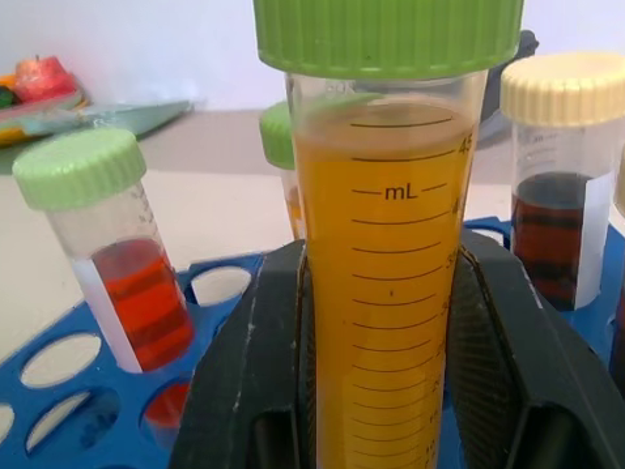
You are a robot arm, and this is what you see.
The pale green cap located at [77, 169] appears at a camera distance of 0.143 m.
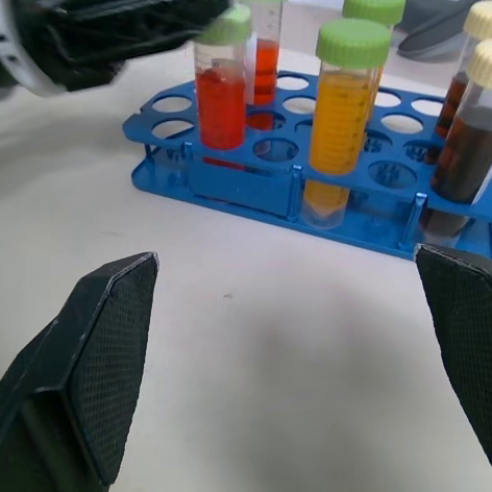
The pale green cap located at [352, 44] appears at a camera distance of 0.193 m.
